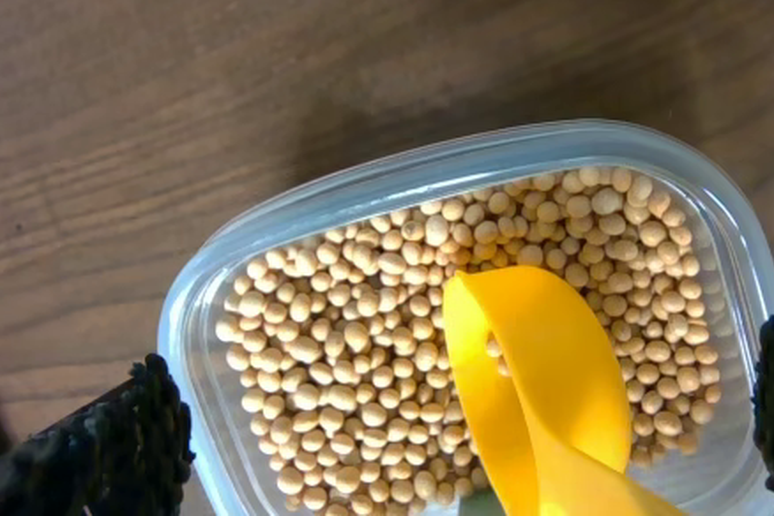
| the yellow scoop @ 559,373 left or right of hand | Right |
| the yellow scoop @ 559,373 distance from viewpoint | 133 mm |
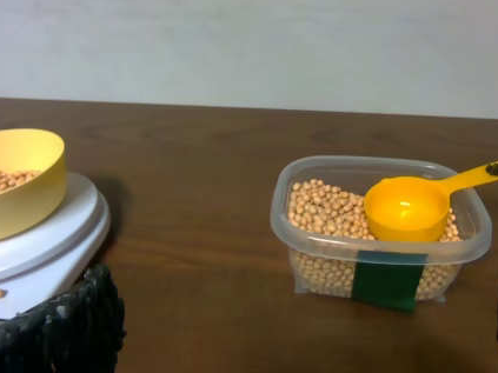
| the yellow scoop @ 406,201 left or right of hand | Right |
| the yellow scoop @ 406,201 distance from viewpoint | 298 mm |
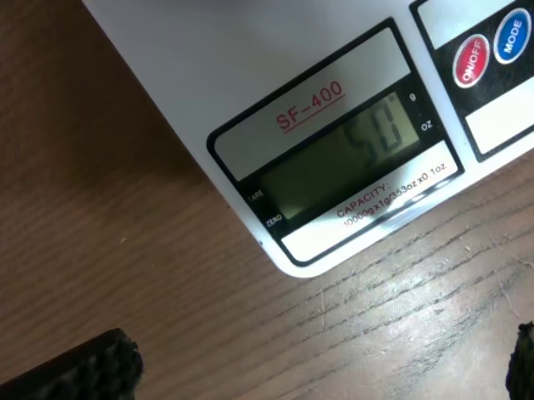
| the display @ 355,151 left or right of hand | Right |
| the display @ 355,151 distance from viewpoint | 130 mm |
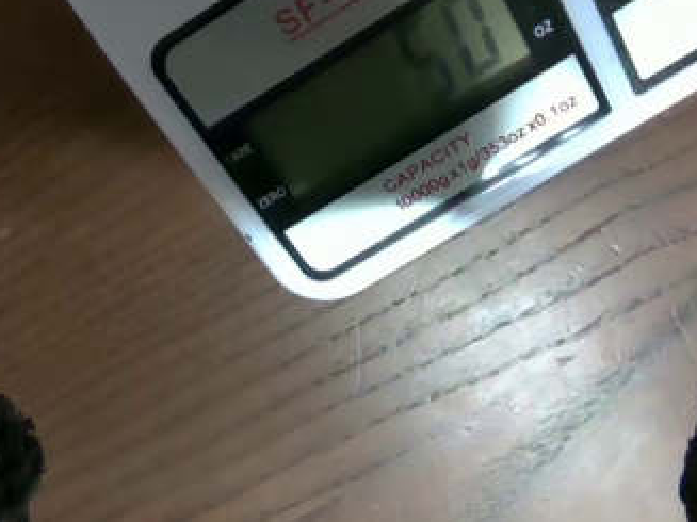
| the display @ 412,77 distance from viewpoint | 128 mm |
